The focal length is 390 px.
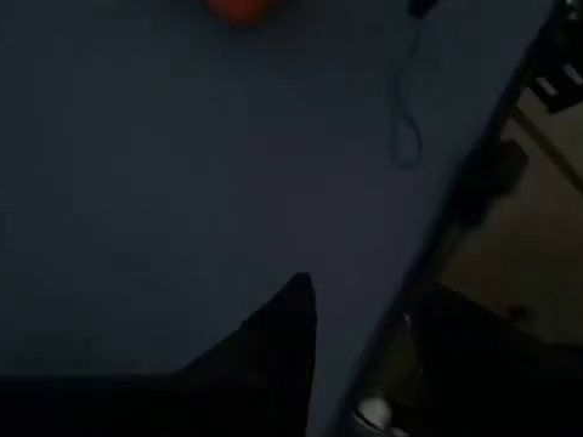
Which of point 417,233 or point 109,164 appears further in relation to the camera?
point 417,233

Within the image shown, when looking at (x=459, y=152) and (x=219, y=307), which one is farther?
(x=459, y=152)

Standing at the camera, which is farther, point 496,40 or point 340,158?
point 496,40

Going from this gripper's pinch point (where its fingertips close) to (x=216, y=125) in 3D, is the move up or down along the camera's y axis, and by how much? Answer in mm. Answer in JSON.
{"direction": "up", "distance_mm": 87}

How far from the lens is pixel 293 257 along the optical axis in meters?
0.295

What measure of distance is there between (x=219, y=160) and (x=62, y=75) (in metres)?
0.108

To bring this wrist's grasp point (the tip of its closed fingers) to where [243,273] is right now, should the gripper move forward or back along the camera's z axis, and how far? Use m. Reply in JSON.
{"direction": "forward", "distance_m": 0.173}

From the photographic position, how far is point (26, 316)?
9.25 inches

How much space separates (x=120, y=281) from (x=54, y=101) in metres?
0.119

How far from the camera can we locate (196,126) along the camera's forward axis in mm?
285

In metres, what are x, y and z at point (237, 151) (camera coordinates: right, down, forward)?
(-0.039, -0.049, 0.292)

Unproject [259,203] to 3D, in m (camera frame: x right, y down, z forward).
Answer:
(-0.023, -0.011, 0.293)

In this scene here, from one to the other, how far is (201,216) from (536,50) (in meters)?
0.421

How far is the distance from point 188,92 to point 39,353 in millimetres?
187

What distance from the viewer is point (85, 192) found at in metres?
0.255

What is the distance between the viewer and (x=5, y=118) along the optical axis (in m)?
0.246

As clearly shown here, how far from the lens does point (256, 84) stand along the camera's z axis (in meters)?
0.305

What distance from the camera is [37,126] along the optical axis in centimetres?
25.1

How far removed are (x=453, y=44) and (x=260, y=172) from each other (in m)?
0.250

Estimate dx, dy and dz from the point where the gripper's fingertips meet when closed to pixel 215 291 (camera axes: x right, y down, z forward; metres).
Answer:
(-0.071, 0.030, 0.164)

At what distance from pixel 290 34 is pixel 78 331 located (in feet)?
0.860

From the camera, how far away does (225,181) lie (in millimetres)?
286

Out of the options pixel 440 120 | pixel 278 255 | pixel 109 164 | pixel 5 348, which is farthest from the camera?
pixel 440 120

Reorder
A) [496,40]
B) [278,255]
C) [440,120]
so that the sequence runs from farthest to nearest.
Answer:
[496,40] → [440,120] → [278,255]

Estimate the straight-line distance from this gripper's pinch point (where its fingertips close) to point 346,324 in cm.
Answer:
20.5

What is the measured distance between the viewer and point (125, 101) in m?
0.271

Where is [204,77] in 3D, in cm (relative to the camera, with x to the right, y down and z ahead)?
(-6.2, -10.2, 29.2)
